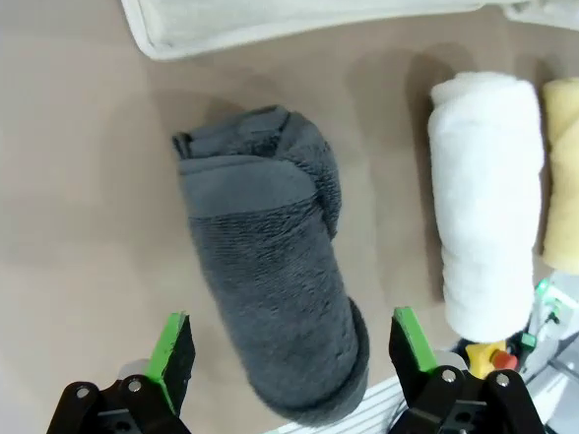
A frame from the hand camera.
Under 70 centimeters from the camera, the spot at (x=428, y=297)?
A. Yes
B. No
A
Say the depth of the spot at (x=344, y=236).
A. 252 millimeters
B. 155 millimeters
A
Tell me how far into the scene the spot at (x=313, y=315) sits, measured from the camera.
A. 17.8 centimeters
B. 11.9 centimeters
A
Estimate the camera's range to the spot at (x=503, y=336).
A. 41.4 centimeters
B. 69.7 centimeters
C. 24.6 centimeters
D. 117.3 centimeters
C
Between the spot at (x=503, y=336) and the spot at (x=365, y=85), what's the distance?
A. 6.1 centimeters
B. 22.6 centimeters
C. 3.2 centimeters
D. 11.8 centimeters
B
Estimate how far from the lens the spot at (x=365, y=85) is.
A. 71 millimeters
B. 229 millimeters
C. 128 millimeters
B
